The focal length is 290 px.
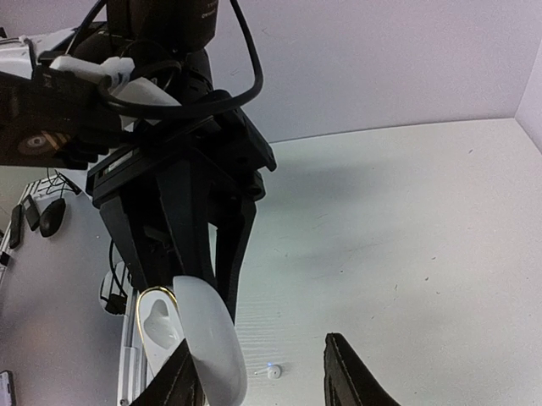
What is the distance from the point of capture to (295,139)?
0.564 metres

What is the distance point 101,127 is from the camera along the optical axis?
92mm

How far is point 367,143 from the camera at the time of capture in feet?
1.728

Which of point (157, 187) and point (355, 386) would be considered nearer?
point (355, 386)

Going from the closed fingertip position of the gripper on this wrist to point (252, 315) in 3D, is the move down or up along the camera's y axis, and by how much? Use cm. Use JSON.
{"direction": "down", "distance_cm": 10.1}

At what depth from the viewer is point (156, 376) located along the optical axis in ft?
0.217

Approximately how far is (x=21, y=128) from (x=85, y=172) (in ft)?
0.952

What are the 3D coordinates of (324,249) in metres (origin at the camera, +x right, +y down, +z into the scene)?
(0.087, 0.068, 0.416)

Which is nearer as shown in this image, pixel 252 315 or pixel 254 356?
pixel 254 356

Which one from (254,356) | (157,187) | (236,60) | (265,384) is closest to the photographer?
(157,187)

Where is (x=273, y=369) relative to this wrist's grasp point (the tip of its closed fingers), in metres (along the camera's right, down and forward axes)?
(0.012, 0.155, 0.231)

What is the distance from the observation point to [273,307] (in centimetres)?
37.8

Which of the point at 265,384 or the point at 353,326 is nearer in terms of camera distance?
the point at 265,384

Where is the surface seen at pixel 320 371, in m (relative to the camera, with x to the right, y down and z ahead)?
(0.068, 0.208, 0.314)

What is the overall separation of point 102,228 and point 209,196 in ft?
1.559

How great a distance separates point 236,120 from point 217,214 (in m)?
0.052

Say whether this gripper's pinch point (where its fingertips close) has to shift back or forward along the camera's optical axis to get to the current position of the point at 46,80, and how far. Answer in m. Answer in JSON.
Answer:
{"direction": "back", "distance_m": 0.025}

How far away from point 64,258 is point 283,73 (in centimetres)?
54.9

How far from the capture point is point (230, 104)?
130mm

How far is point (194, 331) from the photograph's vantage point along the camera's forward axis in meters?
0.087

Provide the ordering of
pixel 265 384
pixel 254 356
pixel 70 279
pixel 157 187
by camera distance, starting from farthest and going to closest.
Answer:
pixel 70 279
pixel 254 356
pixel 265 384
pixel 157 187

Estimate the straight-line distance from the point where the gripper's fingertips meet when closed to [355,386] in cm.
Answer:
4.0

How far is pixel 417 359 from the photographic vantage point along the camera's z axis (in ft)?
0.966

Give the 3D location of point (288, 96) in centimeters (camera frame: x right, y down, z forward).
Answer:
(4.1, -18.8, 48.6)

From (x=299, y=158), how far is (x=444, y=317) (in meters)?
0.365

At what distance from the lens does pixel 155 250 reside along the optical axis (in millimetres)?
135

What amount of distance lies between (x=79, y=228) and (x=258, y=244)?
39.4 centimetres
